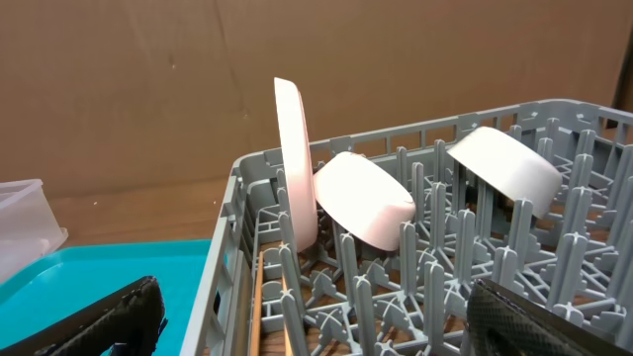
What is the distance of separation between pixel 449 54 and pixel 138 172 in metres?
0.63

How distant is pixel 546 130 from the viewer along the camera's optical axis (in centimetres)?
46.8

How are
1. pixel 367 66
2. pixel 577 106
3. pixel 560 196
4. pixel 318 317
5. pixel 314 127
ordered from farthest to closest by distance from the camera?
pixel 314 127 → pixel 367 66 → pixel 577 106 → pixel 560 196 → pixel 318 317

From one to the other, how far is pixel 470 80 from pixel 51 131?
78.7 centimetres

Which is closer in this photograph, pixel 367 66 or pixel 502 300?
pixel 502 300

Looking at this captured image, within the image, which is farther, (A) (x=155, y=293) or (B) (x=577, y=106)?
(B) (x=577, y=106)

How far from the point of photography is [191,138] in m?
0.61

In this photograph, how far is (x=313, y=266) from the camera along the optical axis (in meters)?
0.37

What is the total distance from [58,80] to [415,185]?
2.102 ft

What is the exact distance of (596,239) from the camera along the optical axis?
33.3 centimetres

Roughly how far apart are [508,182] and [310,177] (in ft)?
0.62

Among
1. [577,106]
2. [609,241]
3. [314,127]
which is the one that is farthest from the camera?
[314,127]

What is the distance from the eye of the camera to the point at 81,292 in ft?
1.28

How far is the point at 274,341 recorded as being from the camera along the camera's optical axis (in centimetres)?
29.2

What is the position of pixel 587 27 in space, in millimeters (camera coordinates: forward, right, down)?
(514, 442, -242)

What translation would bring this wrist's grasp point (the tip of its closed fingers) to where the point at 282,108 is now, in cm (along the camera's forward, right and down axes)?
(17.4, -2.6, -9.2)

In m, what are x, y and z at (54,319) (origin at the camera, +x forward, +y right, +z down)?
(0.356, -0.290, 0.160)

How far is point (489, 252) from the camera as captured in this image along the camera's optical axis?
0.34m

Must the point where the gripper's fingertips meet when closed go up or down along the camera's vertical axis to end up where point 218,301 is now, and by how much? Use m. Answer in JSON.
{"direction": "down", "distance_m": 0.065}

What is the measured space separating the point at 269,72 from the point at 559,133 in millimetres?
459

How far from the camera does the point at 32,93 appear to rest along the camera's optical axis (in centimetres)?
58.7

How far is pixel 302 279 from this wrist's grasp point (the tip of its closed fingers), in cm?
25.4

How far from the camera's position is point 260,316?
29.8cm

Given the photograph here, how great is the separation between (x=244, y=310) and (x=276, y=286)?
0.05 metres

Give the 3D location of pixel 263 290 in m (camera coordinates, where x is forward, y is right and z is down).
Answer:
(0.324, -0.051, 0.115)

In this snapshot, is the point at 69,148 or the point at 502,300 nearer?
the point at 502,300

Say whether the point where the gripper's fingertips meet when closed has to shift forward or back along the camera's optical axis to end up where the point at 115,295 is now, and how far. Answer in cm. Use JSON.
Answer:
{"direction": "back", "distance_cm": 1.7}
